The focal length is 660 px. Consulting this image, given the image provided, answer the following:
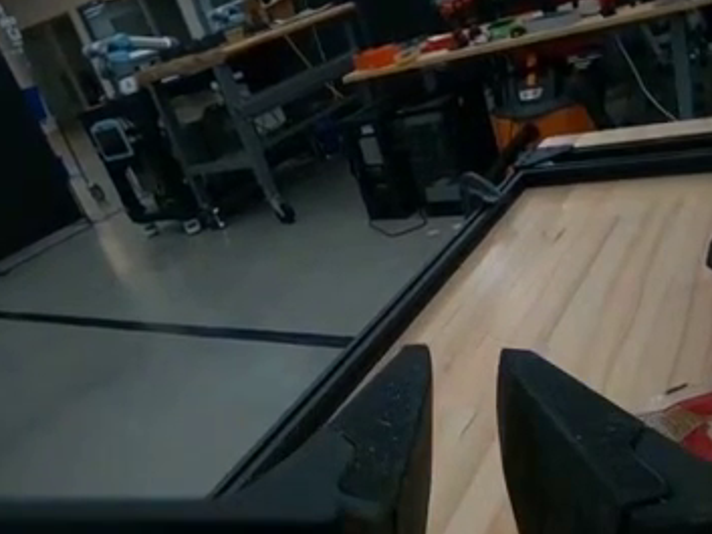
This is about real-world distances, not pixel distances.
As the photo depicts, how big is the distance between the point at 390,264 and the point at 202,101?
1.962 m

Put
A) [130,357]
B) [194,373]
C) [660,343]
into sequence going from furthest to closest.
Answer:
[130,357] > [194,373] > [660,343]

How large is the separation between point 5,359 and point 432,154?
2379 mm

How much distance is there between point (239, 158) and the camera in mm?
4127

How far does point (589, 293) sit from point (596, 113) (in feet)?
8.327

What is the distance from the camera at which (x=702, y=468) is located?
6.3 cm

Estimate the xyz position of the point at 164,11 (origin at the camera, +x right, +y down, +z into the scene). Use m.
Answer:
(-1.494, -2.015, 5.259)

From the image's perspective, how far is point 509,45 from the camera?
2.847m

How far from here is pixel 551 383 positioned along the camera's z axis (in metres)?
0.086

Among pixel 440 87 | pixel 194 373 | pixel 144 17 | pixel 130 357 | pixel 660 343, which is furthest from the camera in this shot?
pixel 144 17

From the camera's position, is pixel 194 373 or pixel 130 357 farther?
pixel 130 357

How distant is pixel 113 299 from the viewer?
147.14 inches

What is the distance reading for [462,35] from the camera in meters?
3.222

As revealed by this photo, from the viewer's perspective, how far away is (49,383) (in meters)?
3.001

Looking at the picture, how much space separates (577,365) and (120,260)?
14.099 ft

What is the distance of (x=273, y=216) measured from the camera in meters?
4.209

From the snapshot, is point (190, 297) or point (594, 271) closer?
point (594, 271)

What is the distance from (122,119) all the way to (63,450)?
8.300ft

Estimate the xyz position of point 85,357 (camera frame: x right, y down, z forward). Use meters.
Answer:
(-1.238, 0.418, 3.123)

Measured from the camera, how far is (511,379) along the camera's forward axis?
9.2 centimetres

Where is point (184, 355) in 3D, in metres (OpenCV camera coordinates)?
(-0.709, 0.370, 2.800)

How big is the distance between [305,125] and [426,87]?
109.4 cm

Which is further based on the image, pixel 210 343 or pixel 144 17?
pixel 144 17
